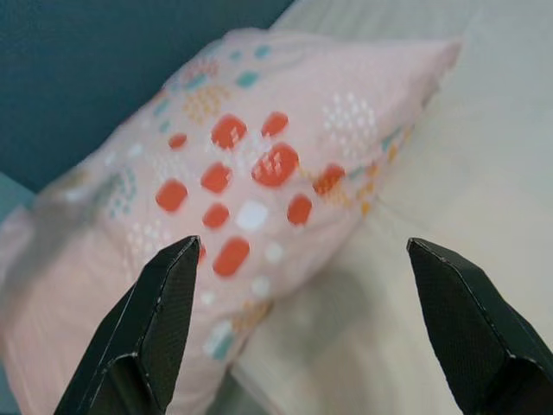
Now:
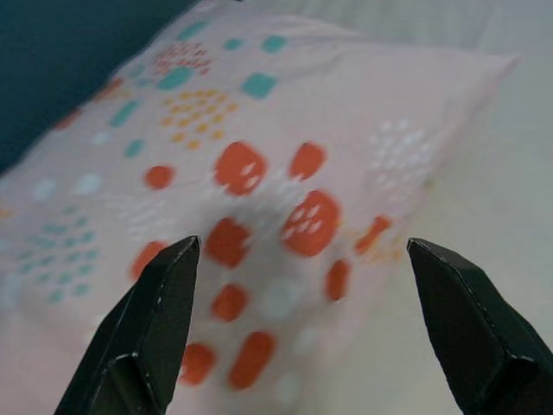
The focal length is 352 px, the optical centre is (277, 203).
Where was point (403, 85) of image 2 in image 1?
[354, 70]
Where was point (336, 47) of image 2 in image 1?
[304, 49]
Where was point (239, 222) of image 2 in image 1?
[224, 165]
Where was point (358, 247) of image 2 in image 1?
[314, 186]
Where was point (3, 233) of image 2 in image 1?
[86, 182]
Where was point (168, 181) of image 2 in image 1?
[182, 143]
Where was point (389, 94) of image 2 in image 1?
[342, 77]
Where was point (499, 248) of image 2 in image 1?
[454, 197]
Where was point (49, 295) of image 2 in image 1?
[109, 215]
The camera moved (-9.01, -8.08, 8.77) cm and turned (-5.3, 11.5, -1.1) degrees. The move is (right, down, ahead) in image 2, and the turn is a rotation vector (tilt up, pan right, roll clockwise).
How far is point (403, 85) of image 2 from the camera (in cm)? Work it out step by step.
Match in image 1: (354, 70)
Lens distortion: small
Without the rotation = (354, 70) rotated by (5.3, -11.5, 1.1) degrees = (287, 36)
Shift in x = 287 - 403 = -116 px
Pixels from centre = 287 - 277 = 10 px
Depth = (focal length * move right - pixels from centre * move ahead) / shift = (352 * (-9.01) - 10 * 8.77) / (-116) = (-3171.52 - 87.7) / (-116) = -3259.22 / (-116) = 28.1 cm
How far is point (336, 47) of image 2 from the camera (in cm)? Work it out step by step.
Match in image 1: (304, 49)
Lens distortion: small
Without the rotation = (304, 49) rotated by (5.3, -11.5, 1.1) degrees = (236, 8)
Shift in x = 236 - 336 = -100 px
Pixels from centre = 236 - 277 = -41 px
Depth = (focal length * move right - pixels from centre * move ahead) / shift = (352 * (-9.01) - (-41) * 8.77) / (-100) = (-3171.52 - (-359.57)) / (-100) = -2811.95 / (-100) = 28.1 cm
